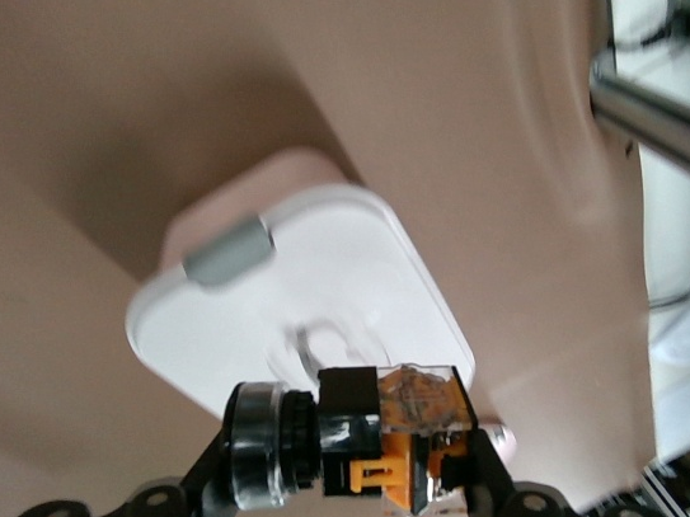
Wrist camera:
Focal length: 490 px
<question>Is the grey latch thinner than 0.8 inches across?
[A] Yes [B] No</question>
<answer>[B] No</answer>
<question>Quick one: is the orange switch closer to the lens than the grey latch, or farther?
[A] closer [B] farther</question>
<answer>[A] closer</answer>
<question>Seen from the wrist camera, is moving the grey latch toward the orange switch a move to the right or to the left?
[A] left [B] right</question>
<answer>[B] right</answer>
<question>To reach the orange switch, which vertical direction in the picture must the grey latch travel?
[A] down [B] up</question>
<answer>[A] down</answer>
